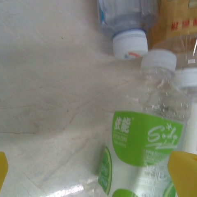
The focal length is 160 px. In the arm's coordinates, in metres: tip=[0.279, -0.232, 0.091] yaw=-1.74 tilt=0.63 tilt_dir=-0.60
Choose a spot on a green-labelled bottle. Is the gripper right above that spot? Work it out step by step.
Green-labelled bottle: at (142, 148)
Spot straight below the gripper: (66, 141)
Gap right in the image: about 0.048 m
Gap up in the image: about 0.001 m
Image right, in the arm's axes = (cos(yaw), sin(yaw)) = (cos(-1.74), sin(-1.74)) = (-0.168, -0.986)
Image up, in the arm's axes = (-sin(yaw), cos(yaw)) = (0.986, -0.168)
Move = gap right * image right + gap up * image up = 0.048 * (-0.168, -0.986) + 0.001 * (0.986, -0.168) = (-0.007, -0.047) m
New position = tip + move = (0.279, -0.232) + (-0.007, -0.047) = (0.272, -0.279) m
Length of the move = sqrt((-0.007)^2 + (-0.047)^2) = 0.048 m
Lined up (within 0.02 m)? 0.048 >= 0.02, so no
